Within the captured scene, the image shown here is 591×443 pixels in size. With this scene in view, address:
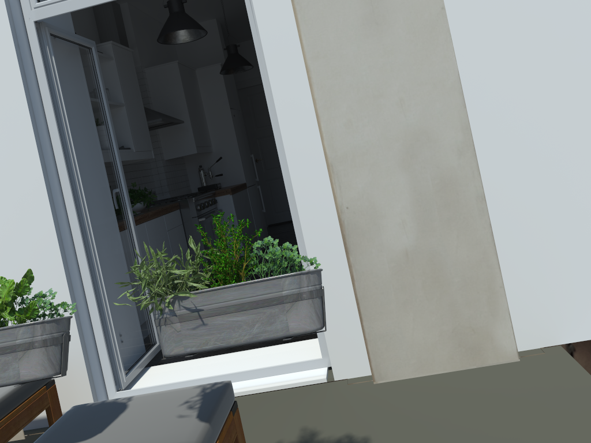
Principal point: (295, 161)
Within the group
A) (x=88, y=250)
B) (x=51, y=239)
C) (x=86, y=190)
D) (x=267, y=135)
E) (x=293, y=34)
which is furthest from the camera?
(x=86, y=190)

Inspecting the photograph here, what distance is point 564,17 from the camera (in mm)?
2219

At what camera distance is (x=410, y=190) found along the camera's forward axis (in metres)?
2.23

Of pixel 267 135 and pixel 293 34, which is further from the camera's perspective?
pixel 267 135

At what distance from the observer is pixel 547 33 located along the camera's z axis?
2.23 meters

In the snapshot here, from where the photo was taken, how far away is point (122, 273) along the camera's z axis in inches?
337

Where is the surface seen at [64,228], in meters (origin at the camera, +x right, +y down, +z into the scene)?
(-1.18, 0.35, 2.61)

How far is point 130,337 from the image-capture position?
846 centimetres

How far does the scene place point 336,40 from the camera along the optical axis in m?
2.24

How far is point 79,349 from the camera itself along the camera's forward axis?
99.8 inches

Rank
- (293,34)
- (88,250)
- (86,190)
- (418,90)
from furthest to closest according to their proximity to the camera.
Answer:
(86,190), (88,250), (293,34), (418,90)

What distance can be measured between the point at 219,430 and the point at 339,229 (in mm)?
1052

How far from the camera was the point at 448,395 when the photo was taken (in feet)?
6.72

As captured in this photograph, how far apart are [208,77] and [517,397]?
5079mm

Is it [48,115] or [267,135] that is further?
[267,135]

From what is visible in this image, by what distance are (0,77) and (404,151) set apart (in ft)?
6.59

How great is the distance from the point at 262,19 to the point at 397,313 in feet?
4.83

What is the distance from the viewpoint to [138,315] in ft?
25.2

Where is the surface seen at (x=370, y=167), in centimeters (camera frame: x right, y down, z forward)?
(33, 3, 225)

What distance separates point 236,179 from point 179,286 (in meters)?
4.77

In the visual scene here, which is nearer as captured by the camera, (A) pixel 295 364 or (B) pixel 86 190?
(A) pixel 295 364

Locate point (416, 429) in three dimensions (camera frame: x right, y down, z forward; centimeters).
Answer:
(45, 99, 187)

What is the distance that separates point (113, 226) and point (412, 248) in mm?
7628
